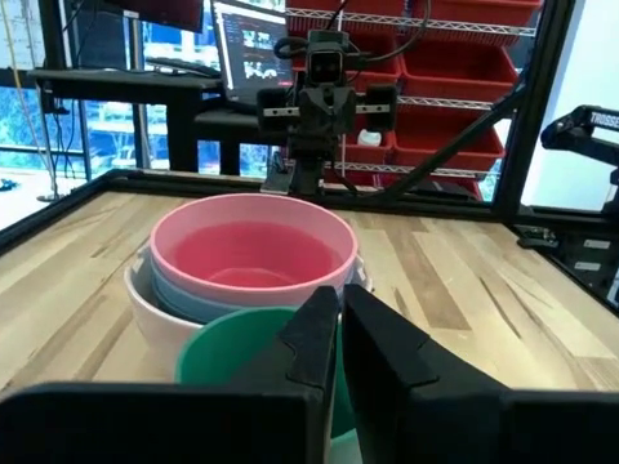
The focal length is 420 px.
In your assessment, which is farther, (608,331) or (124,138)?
(124,138)

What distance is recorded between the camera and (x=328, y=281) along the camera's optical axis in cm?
26.2

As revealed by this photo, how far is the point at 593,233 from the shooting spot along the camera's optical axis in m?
0.784

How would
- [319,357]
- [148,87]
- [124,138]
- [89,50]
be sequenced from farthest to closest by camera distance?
[124,138] > [89,50] > [148,87] > [319,357]

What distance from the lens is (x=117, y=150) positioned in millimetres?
2824

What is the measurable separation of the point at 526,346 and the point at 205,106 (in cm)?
93.9

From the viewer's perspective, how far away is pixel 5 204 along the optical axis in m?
2.663

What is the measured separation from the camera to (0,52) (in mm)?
2399

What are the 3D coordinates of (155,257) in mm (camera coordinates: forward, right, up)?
(262, -98, -16)

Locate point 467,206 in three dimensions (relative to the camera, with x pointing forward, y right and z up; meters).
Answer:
(0.817, 0.304, 0.048)

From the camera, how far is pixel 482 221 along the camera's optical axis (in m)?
0.778

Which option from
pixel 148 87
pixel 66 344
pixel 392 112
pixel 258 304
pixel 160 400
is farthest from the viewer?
pixel 148 87

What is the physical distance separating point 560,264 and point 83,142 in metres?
2.930

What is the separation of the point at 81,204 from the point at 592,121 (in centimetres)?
99.6

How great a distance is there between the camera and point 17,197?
2.773m

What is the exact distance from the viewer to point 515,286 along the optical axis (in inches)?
20.94

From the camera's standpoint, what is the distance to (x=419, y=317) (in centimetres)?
43.9

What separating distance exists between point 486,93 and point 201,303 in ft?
3.905

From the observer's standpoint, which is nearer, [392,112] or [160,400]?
[160,400]

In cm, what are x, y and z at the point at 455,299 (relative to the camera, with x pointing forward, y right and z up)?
(48.3, 16.7, -7.8)

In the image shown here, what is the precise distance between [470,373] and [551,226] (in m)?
0.831

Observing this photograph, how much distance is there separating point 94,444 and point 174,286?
0.226 m
